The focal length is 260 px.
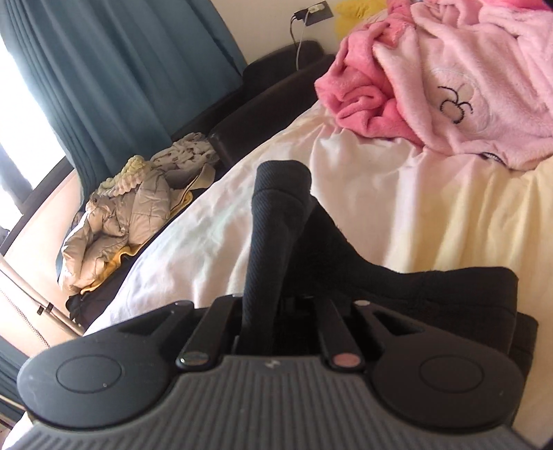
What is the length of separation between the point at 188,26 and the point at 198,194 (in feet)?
3.668

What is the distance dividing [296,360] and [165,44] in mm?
1600

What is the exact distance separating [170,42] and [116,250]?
1171mm

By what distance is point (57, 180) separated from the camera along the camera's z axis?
1.033m

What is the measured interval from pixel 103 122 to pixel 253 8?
99.4cm

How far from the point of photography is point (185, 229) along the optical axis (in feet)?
1.082

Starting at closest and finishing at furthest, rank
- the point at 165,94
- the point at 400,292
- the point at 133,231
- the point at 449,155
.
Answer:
1. the point at 400,292
2. the point at 449,155
3. the point at 133,231
4. the point at 165,94

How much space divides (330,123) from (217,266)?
0.258 m

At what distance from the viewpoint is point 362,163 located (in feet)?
0.901

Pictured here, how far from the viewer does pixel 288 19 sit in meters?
0.979

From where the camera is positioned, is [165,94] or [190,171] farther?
[165,94]

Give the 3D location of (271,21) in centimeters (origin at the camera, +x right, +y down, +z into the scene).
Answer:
(0.4, -105.7, 105.8)

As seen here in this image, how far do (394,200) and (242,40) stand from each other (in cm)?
157.2

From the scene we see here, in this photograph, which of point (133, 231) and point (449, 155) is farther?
point (133, 231)

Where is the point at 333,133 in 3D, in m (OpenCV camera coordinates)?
(0.086, -0.122, 0.330)

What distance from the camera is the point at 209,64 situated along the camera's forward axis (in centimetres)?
131.5

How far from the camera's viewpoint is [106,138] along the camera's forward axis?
1.063 m

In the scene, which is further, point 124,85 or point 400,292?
point 124,85

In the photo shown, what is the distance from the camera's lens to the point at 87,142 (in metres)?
0.988

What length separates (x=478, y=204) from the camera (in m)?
0.173

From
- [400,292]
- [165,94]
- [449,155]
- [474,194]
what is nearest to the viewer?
[400,292]

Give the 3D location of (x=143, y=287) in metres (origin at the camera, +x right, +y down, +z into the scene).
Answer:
(-0.158, 0.080, 0.287)

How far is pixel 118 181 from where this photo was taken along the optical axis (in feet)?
2.730
